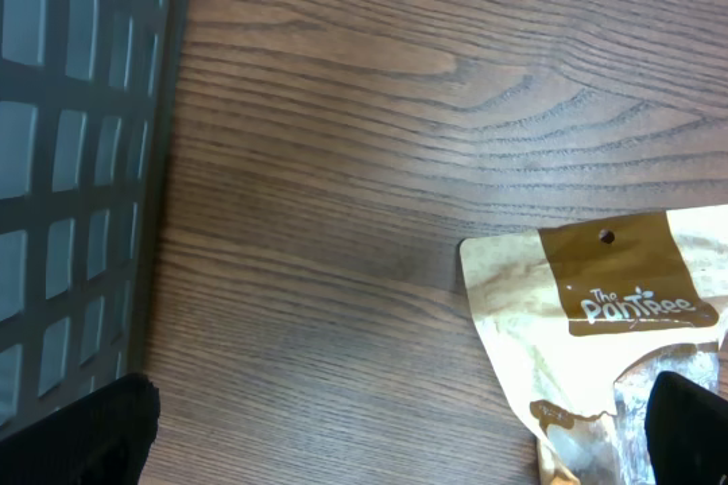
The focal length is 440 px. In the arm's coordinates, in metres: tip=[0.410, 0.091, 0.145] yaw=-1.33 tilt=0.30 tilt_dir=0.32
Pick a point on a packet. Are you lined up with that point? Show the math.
Packet: at (611, 298)
Where the gripper would land: (398, 262)
Offset right in the picture ≈ 0.105 m
Offset up in the picture ≈ -0.010 m
Picture right, in the arm's axes = (cos(yaw), sin(yaw)) = (cos(-1.33), sin(-1.33)) = (0.238, -0.971)
Picture up, in the arm's axes = (-sin(yaw), cos(yaw)) = (0.971, 0.238)
Move = offset right · picture right + offset up · picture up = 0.105 · (0.238, -0.971) + (-0.010) · (0.971, 0.238) = (0.015, -0.104) m
Target = tip + move = (0.410, 0.091) + (0.015, -0.104) = (0.425, -0.013) m
Length of the move = √(0.015² + (-0.104)²) = 0.105 m
Lined up (within 0.02 m)? 0.105 ≥ 0.02, so no
